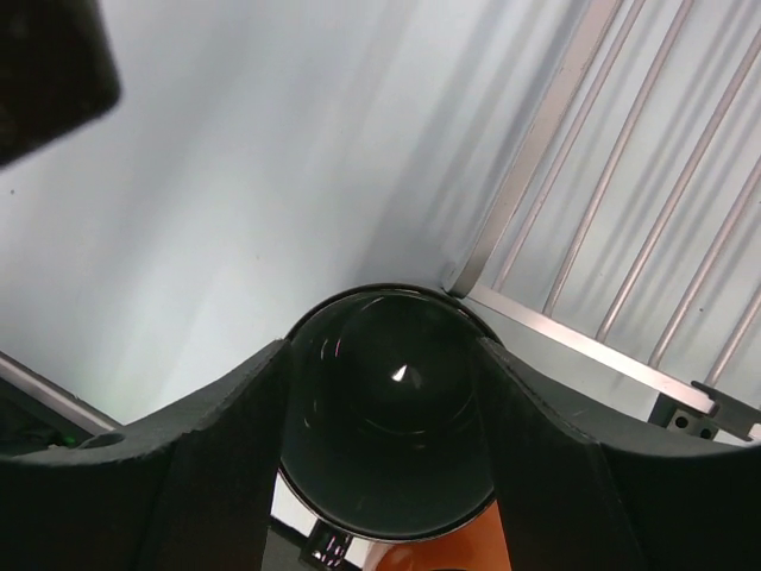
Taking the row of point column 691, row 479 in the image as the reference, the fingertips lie above it.
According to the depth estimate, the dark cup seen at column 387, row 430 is 21.7 centimeters from the camera.
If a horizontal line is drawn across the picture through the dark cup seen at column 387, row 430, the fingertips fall above it.
